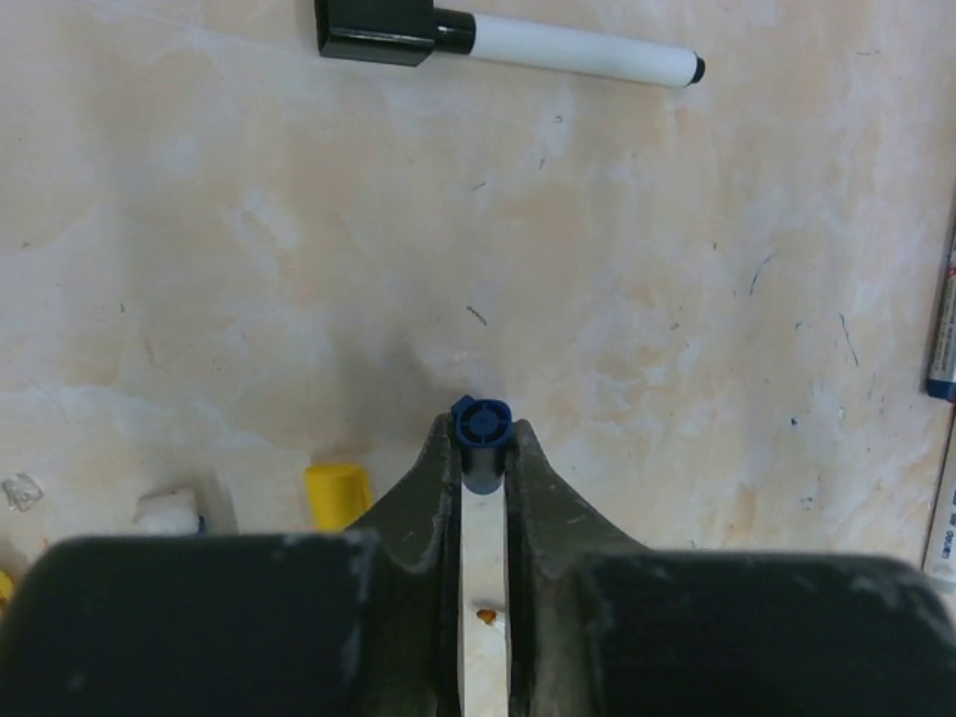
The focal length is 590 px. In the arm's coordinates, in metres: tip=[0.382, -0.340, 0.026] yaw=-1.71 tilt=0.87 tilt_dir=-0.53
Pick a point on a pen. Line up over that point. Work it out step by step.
Pen: pixel (483, 430)
Where the gripper would land: (475, 428)
Error right in the image ≈ -0.012 m
Error up in the image ≈ 0.006 m
Image right, in the arm's axes = (cos(yaw), sin(yaw)) = (cos(-1.71), sin(-1.71)) = (-0.139, -0.990)
Image up, in the arm's axes = (-sin(yaw), cos(yaw)) = (0.990, -0.139)
Move = error right × image right + error up × image up = -0.012 × (-0.139, -0.990) + 0.006 × (0.990, -0.139) = (0.008, 0.011) m
Target = tip + move = (0.382, -0.340) + (0.008, 0.011) = (0.390, -0.329) m
Distance to move = √(0.008² + 0.011²) = 0.014 m
Lined up before moving (within 0.02 m)? 0.014 < 0.02, so yes
